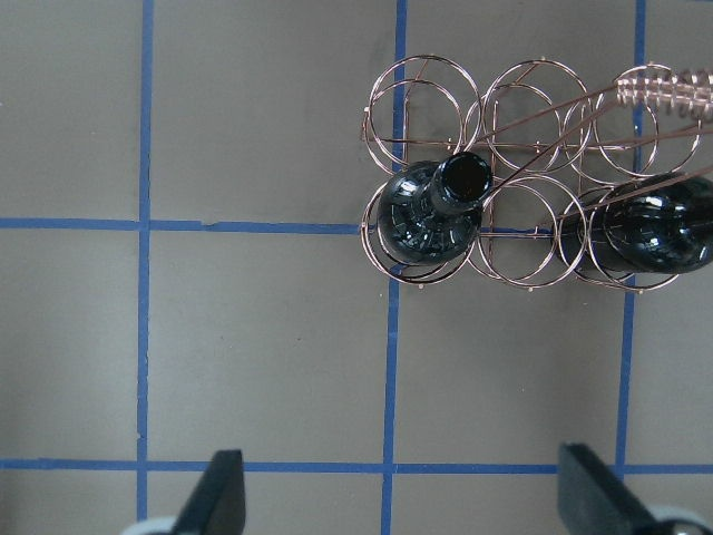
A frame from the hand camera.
From the camera, how far is pixel (536, 339)? Give it in cm. Round it. Number only. 52
From the camera, how far is pixel (300, 37)? Give it in cm. Round it. Number only. 49
From the camera, how far is pixel (15, 353)? Give it in cm. Round it. Number only. 50
From the camera, how far is pixel (599, 304)? Give it in cm. Round it. Number only. 52
From the camera, how far is pixel (339, 74)? Give it in cm. Round it. Number only. 50
From the camera, how far is pixel (129, 402)? Give it in cm. Round it. Number only. 51
